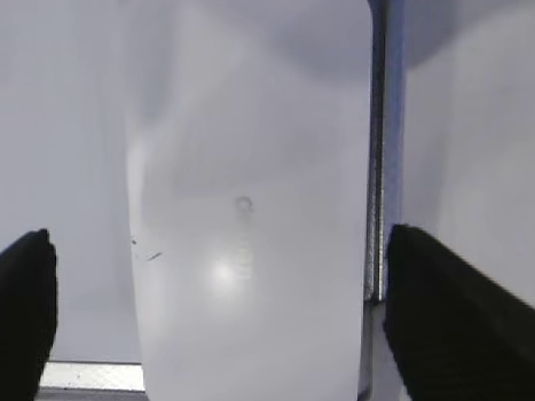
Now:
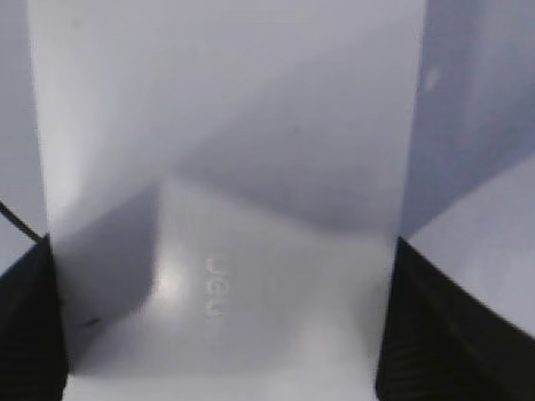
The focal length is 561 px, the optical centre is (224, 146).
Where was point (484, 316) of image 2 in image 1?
on the gripper
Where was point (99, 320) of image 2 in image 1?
moved
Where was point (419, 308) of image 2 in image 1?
on the gripper
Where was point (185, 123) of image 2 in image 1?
out of view
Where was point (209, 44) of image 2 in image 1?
out of view
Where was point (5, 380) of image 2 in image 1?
on the gripper
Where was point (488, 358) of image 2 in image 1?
on the gripper
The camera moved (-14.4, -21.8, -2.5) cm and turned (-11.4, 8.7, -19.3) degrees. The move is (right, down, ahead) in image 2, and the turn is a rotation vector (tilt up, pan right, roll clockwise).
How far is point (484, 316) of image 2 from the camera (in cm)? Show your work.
In image 1: it moves with the camera, so can't triangulate
Estimated depth ~ 8.4 cm
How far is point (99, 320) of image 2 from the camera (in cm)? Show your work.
In image 1: it moved, so can't triangulate
Estimated depth ~ 11.1 cm
